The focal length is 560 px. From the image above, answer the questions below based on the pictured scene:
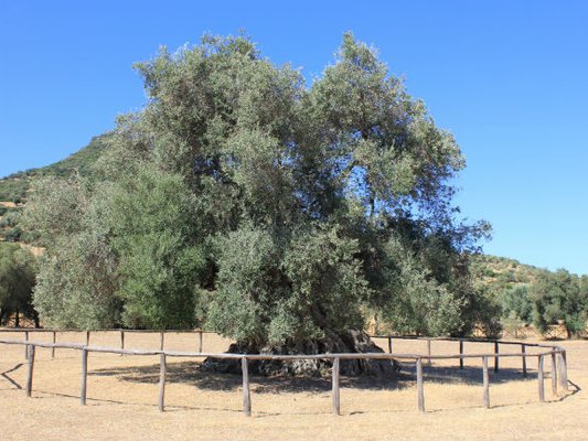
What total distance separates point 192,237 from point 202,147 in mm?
3086

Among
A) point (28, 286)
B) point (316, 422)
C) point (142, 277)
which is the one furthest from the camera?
point (28, 286)

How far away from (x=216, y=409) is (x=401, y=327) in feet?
26.2

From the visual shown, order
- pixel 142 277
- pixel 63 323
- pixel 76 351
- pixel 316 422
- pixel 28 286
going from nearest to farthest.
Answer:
pixel 316 422 < pixel 142 277 < pixel 63 323 < pixel 76 351 < pixel 28 286

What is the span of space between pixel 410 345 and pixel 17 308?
107ft

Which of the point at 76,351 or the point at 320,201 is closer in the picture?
the point at 320,201

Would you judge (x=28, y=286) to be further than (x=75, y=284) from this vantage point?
Yes

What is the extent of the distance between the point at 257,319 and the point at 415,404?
4812mm

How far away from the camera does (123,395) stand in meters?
15.4

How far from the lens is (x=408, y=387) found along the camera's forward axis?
18.7 metres

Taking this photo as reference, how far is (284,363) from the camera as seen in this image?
20122 millimetres

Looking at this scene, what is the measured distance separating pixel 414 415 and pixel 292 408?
2.99 metres

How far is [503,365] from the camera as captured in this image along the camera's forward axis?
27688 mm

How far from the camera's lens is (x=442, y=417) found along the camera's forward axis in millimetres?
12943

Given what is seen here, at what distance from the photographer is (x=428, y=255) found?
1863 centimetres

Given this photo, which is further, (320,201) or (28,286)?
(28,286)

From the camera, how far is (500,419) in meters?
12.6

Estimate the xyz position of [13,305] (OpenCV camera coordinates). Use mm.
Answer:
(-23116, 7051, 45819)

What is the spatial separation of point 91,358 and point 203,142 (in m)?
12.6

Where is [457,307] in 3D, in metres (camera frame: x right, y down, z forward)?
(5.19, 2.75, 17.86)

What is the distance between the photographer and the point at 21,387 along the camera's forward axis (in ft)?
52.0

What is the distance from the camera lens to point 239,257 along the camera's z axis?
1553cm

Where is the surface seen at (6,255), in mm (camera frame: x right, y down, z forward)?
(-24235, 2923, 46739)
